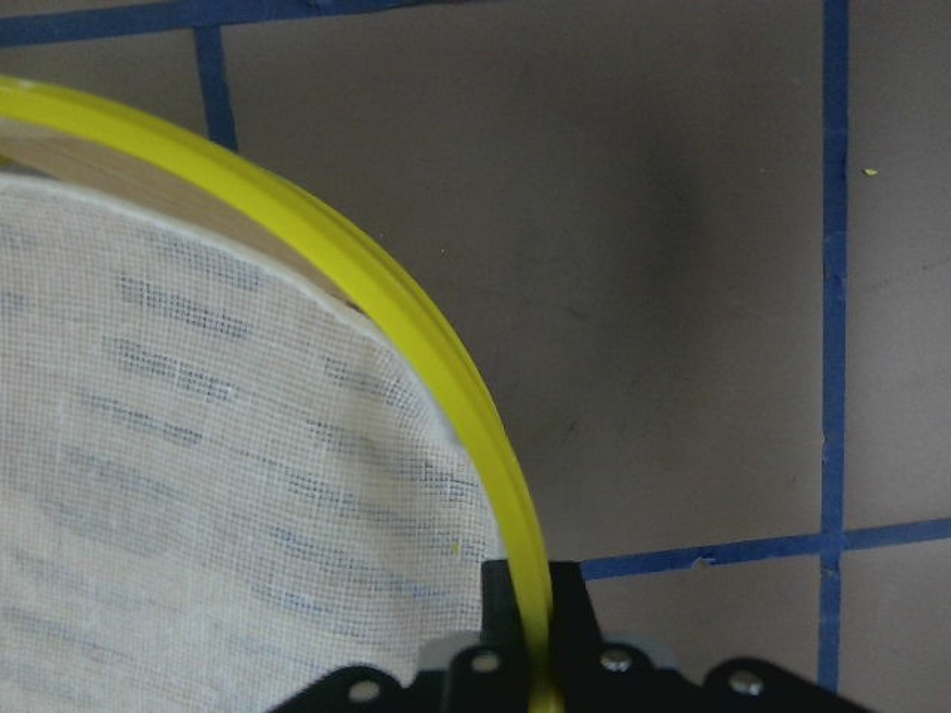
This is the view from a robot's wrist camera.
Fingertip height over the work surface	131 millimeters.
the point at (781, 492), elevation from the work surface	0 millimeters.
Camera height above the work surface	275 millimeters.
